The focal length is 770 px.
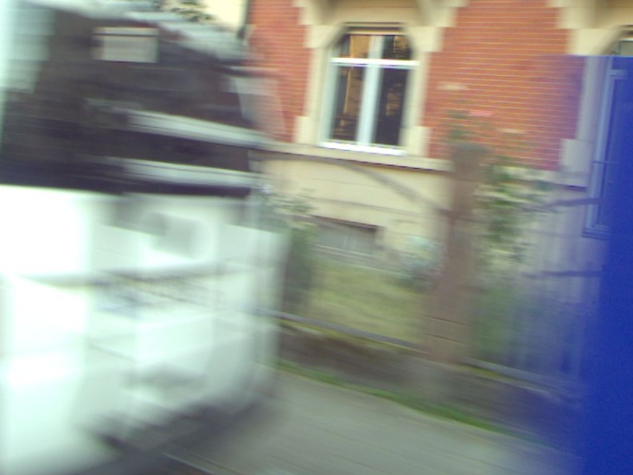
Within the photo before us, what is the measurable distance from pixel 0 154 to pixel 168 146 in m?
0.58

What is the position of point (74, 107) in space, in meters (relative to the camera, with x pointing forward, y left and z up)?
(2.30, 0.73, 0.38)

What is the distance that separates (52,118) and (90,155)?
0.50 ft

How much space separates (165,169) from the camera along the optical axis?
2.46 metres

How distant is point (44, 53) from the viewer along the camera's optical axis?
7.50 feet

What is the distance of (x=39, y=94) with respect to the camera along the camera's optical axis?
2278 millimetres

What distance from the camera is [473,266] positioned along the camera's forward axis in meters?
5.12

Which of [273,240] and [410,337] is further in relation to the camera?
[410,337]

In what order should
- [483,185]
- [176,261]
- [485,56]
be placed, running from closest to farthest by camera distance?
[176,261] < [483,185] < [485,56]

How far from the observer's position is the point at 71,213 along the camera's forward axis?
2.28 meters

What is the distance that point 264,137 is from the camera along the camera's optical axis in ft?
10.0

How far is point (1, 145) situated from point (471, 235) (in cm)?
361

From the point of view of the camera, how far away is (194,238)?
9.16ft

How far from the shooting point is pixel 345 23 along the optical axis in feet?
40.8

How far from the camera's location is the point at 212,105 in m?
3.21

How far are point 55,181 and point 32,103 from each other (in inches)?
9.1

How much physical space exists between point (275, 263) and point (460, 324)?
82.2 inches

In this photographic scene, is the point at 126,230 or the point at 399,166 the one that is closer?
the point at 126,230

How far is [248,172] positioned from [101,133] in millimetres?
698

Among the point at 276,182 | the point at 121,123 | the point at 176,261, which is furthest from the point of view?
the point at 276,182

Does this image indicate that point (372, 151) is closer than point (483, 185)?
No

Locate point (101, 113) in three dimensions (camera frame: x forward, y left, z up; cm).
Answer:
(239, 68, 37)

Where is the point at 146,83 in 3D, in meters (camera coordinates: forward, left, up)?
(2.45, 0.55, 0.48)
